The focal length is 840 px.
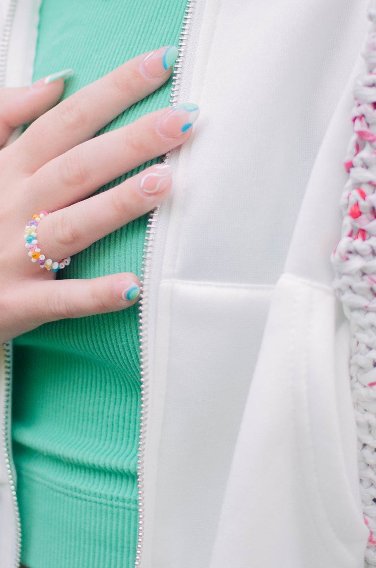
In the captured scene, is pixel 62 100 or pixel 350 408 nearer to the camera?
pixel 350 408

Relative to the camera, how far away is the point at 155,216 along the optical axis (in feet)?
2.76

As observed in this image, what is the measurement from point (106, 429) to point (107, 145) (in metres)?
0.32

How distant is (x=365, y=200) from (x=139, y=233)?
26 centimetres

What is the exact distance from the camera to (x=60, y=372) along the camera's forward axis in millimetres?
1017

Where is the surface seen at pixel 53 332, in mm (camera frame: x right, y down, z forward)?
(-156, 55, 976)

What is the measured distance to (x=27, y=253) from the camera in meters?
0.92

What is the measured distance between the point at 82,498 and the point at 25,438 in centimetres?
12

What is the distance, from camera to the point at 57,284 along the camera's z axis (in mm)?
894

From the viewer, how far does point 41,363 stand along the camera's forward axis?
1049mm

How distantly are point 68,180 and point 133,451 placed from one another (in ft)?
1.00

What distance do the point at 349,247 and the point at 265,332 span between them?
11cm

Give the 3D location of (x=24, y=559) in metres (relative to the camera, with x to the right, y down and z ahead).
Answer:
(-0.20, 0.34, 1.05)

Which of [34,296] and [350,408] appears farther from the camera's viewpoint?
[34,296]

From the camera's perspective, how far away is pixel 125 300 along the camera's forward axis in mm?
840

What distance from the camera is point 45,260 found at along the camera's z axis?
912 mm

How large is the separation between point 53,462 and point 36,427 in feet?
0.16

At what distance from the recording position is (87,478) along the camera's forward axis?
98cm

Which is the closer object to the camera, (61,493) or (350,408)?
(350,408)

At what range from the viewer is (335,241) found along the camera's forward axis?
0.74m

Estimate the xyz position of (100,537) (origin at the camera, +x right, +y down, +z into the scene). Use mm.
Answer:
(-98, 282, 960)
